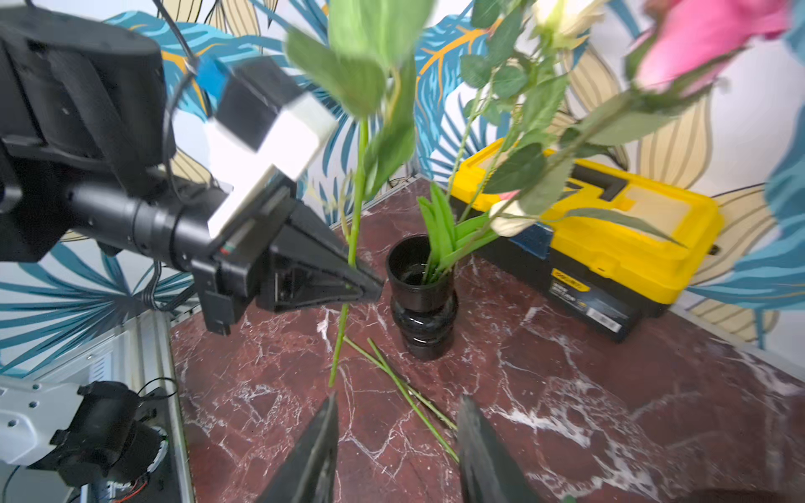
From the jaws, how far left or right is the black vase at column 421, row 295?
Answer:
Maybe 3.0 centimetres to the right.
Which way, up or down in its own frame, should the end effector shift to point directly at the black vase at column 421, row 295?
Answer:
Go down.
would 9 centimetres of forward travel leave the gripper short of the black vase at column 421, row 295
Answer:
yes
